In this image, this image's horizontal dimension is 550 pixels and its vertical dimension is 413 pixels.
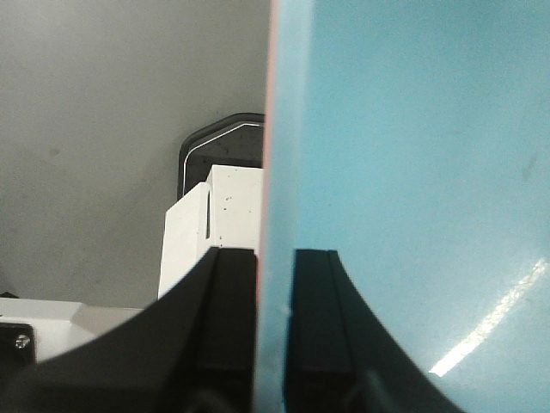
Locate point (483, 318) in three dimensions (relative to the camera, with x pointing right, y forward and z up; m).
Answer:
(0.098, 0.194, -0.059)

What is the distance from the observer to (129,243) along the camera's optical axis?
1084mm

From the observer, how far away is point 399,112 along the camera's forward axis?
6.77 inches

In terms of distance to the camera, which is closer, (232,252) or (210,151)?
(232,252)

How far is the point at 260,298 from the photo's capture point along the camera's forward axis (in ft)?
0.28

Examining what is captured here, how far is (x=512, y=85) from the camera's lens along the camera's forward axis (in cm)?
17.6

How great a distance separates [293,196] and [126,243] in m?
1.07

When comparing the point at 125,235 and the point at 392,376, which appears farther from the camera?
the point at 125,235

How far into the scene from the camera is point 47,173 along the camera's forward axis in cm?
101.2

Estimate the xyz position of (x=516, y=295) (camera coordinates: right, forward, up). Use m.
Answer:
(0.112, 0.192, -0.048)

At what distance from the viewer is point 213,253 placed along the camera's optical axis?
0.372 feet

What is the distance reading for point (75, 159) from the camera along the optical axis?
100.7 cm

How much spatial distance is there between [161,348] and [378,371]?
3.6cm

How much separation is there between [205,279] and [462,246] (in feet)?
0.44

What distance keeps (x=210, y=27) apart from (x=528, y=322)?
0.92 meters

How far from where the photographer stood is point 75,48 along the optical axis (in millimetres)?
945

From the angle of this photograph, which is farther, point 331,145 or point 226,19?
point 226,19

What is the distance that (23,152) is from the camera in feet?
3.29

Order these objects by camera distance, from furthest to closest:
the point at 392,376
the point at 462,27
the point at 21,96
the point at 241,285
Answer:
the point at 21,96 → the point at 462,27 → the point at 241,285 → the point at 392,376

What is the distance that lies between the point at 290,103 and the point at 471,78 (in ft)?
0.40

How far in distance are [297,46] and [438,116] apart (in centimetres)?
10.9

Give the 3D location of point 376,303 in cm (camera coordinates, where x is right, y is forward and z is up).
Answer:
(5.0, 19.3, -5.1)

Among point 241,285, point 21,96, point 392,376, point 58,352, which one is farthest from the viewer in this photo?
point 21,96
